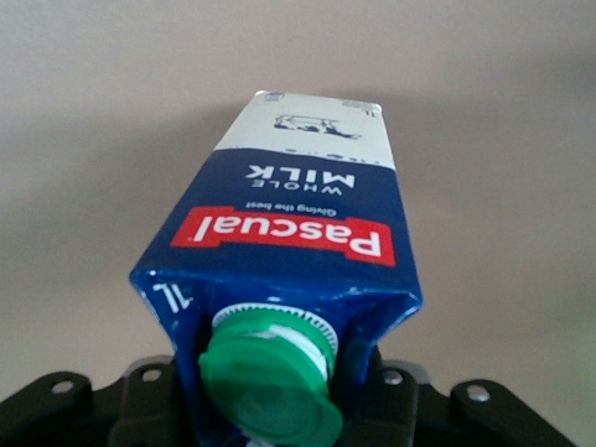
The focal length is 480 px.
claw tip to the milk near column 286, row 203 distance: 6 centimetres.
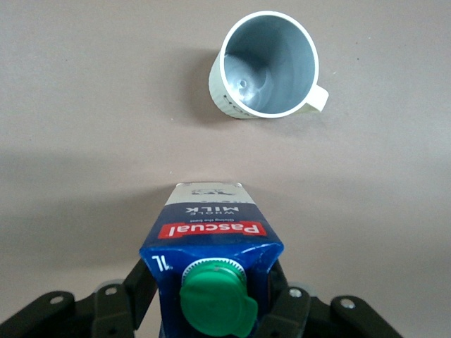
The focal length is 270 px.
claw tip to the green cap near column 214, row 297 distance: 5 centimetres.
